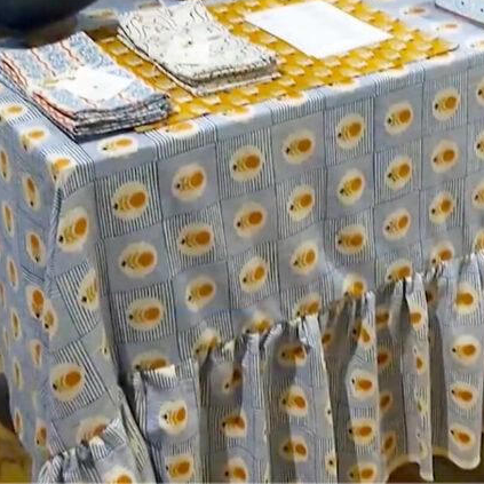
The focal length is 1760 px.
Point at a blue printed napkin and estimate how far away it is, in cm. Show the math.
Location: (84, 87)
Opposite edges: (0, 57), (165, 116)
Size in the image = sqrt((165 - 0)^2 + (116 - 57)^2) = 175 px
True size: about 21.7 cm
Distance = focal length * true size / size in the image = 1760 * 21.7 / 175 = 218.2 cm
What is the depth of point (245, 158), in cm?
220.3
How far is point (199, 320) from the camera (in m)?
2.255
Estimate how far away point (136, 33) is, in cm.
235.8
